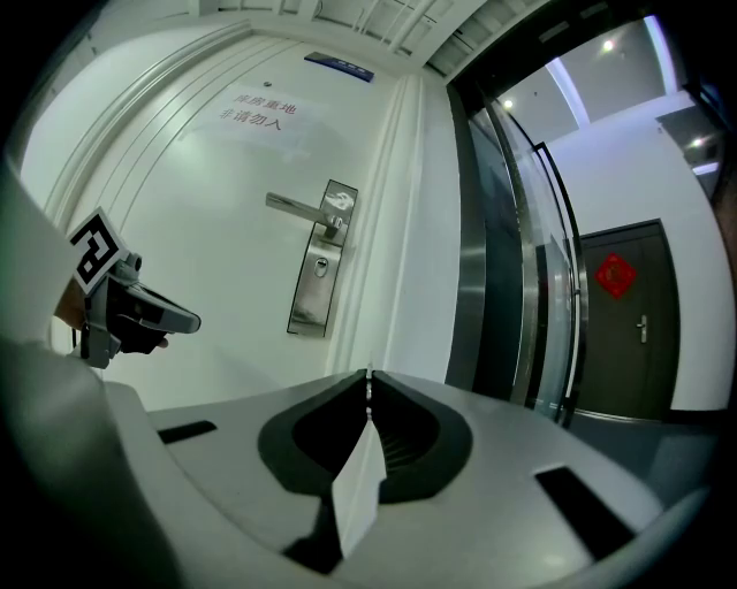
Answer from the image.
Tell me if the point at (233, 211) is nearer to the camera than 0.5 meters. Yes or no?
yes
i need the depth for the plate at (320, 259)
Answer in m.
0.314 meters
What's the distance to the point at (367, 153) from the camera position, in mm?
384 millimeters
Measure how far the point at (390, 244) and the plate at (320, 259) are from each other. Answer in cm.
13.7 centimeters
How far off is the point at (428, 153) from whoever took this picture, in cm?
41.9 centimeters
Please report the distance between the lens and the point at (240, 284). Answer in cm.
26.5 centimeters
